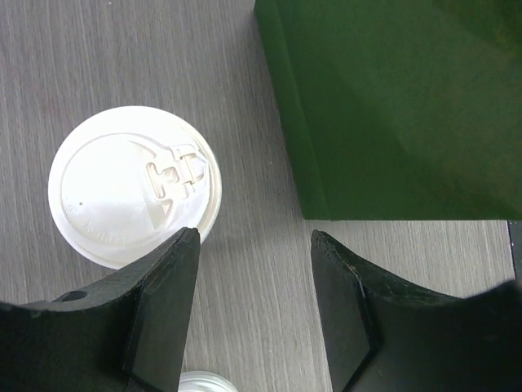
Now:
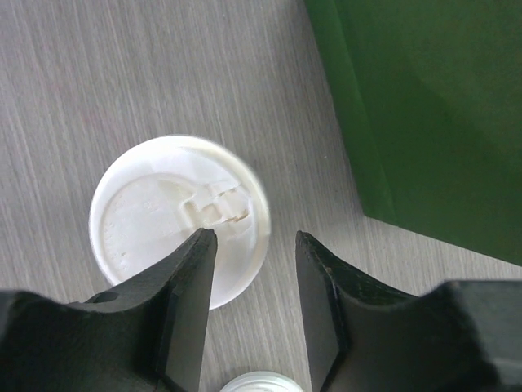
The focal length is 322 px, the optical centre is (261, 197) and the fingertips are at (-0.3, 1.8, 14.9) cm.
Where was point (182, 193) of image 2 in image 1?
[145, 154]
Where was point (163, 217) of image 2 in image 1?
[125, 174]
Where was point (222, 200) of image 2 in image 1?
[182, 163]
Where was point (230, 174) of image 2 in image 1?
[192, 140]
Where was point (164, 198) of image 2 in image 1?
[128, 157]
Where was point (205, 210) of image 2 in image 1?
[166, 172]
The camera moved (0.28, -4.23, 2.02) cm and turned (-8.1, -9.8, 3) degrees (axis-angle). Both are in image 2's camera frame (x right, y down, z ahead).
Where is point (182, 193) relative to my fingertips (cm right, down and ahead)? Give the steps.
Match in image 1: (145, 154)
Lens distortion: small
Corrected for the turn = (145, 154) rotated by (8.1, 9.8, -3) degrees = (199, 114)
Shift in y = 114 - 193 = -79 px
Pixels from centre = 114 - 197 = -83 px
Depth = (focal length × move down - pixels from centre × move ahead) / shift = (322 × (-4.23) - (-83) × 2.02) / (-79) = (-1362.06 - (-167.66)) / (-79) = -1194.4 / (-79) = 15.1 cm
Right of the camera = (x - centre x) × depth / focal length = (182 - 261) × 15.1 / 322 = -3.7 cm
Down from the camera = (y - centre y) × depth / focal length = (193 - 197) × 15.1 / 322 = -0.2 cm
From the fingertips = (right, down, depth) - fingertips = (-3.7, -0.2, 15.1) - (-0.3, 1.8, 14.9) = (-3.4, -2.0, 0.2) cm
Between the fingers? no
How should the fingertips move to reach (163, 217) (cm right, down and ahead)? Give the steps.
Match in image 1: (125, 174)
Lens distortion: small
Corrected for the turn = (125, 174) rotated by (8.1, 9.8, -3) degrees = (182, 136)
Shift in y = 136 - 217 = -81 px
Pixels from centre = 136 - 197 = -61 px
Depth = (focal length × move down - pixels from centre × move ahead) / shift = (322 × (-4.23) - (-61) × 2.02) / (-81) = (-1362.06 - (-123.22)) / (-81) = -1238.84 / (-81) = 15.3 cm
Right of the camera = (x - centre x) × depth / focal length = (163 - 261) × 15.3 / 322 = -4.7 cm
Down from the camera = (y - centre y) × depth / focal length = (217 - 197) × 15.3 / 322 = 1.0 cm
From the fingertips = (right, down, depth) - fingertips = (-4.7, 1.0, 15.3) - (-0.3, 1.8, 14.9) = (-4.4, -0.8, 0.4) cm
Between the fingers? maybe
